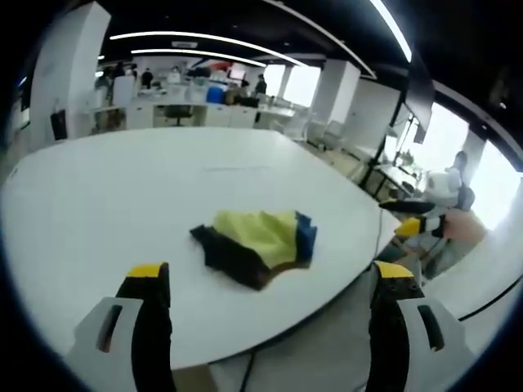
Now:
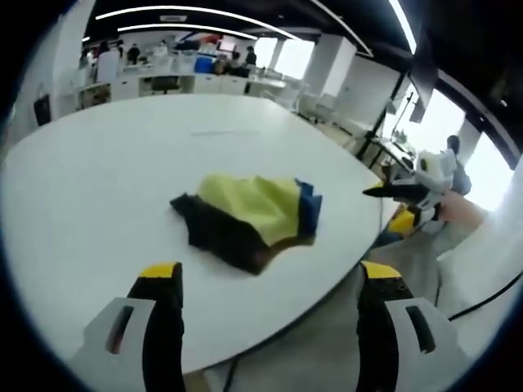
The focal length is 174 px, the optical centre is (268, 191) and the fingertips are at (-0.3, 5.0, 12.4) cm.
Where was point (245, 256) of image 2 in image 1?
[249, 276]
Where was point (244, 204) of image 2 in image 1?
[250, 235]
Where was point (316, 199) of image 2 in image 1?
[312, 230]
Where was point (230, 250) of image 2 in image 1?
[238, 271]
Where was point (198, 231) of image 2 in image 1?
[213, 255]
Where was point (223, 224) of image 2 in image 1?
[233, 250]
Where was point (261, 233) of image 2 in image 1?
[263, 258]
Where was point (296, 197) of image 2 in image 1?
[293, 229]
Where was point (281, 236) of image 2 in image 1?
[281, 260]
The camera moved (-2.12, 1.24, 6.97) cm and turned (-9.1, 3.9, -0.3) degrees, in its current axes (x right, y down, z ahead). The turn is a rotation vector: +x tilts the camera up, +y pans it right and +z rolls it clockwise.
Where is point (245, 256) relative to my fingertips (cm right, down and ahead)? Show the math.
Match in image 1: (249, 276)
Lens distortion: too large to triangulate
Depth ≈ 24.8 cm
Right of the camera ≈ -3.5 cm
Down from the camera ≈ 9.8 cm
Offset = (right, down, depth) - fingertips = (-3.5, 9.8, 24.8) - (-0.3, 5.0, 12.4) = (-3.2, 4.8, 12.4) cm
Would the fingertips close on that exact spot? no
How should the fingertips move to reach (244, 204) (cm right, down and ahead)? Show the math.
Match in image 1: (250, 235)
Lens distortion: small
With the camera's turn undone = (250, 235) rotated by (9.1, -3.9, 0.3) degrees = (238, 207)
Disparity in x = 238 - 244 = -6 px, too small to triangulate
Depth ≈ 27.8 cm
Right of the camera = (x - centre x) · depth / focal length = (244 - 268) · 27.8 / 174 = -3.8 cm
Down from the camera = (y - centre y) · depth / focal length = (204 - 191) · 27.8 / 174 = 2.1 cm
Offset = (right, down, depth) - fingertips = (-3.8, 2.1, 27.8) - (-0.3, 5.0, 12.4) = (-3.5, -2.9, 15.4) cm
Would the fingertips close on that exact spot? no
